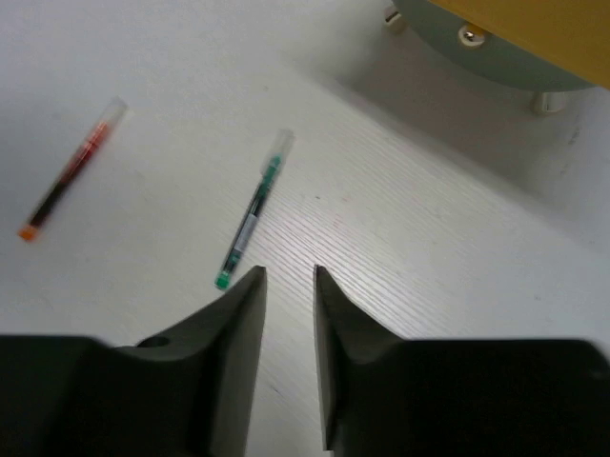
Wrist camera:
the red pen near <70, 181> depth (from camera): 0.30 m
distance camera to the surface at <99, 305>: 0.27 m
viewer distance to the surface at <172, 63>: 0.35 m
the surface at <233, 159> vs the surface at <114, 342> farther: the surface at <233, 159>
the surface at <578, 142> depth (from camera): 0.31 m
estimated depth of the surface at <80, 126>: 0.32 m
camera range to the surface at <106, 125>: 0.32 m
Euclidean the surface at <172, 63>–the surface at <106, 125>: 0.08 m
